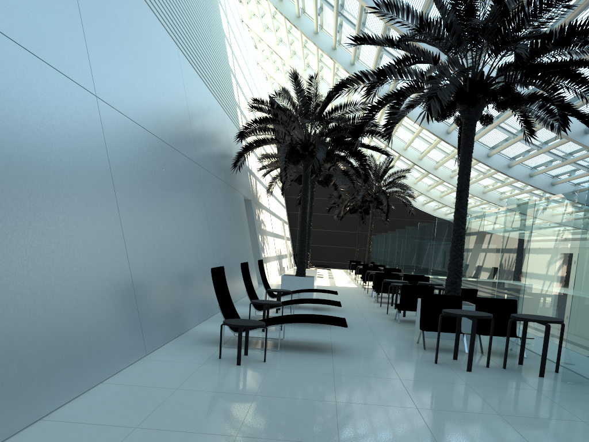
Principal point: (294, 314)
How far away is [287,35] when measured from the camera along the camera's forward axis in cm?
2353

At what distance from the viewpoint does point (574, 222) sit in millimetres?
7545

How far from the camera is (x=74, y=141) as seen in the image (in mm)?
5424

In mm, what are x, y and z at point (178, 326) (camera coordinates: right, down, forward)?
(-1868, 187, 8042)

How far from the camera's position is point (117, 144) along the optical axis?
21.7ft

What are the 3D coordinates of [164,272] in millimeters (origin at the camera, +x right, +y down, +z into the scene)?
(-2015, -647, 7755)

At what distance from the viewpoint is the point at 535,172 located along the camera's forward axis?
19892mm

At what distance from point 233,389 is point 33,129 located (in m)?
3.14

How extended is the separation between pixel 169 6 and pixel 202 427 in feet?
33.4

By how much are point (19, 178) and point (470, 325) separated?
7.70m

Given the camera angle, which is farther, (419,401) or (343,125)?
(343,125)

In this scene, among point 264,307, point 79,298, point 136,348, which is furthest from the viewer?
point 264,307

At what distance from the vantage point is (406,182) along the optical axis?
1282 inches

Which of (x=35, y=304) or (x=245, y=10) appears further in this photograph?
(x=245, y=10)

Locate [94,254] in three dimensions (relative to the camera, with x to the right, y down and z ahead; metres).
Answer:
(-2.19, -0.66, 5.51)

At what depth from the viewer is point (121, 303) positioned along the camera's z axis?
6.00 m

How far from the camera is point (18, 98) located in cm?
448

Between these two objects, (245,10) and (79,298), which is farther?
(245,10)

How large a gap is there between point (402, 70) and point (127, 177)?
222 inches

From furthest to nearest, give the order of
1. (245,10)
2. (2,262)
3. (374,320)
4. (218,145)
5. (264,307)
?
(245,10)
(218,145)
(374,320)
(264,307)
(2,262)

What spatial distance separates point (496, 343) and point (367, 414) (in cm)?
550

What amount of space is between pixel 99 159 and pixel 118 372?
8.33 ft

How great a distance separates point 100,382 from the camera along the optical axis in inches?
207
